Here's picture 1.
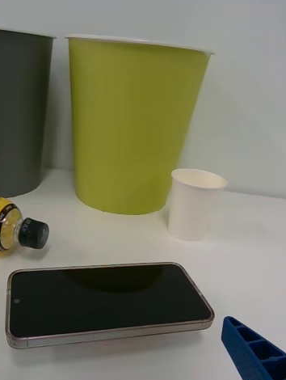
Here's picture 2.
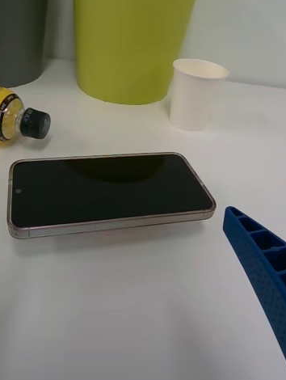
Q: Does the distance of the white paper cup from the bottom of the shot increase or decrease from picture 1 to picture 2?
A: Increase
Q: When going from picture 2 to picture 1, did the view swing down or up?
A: Up
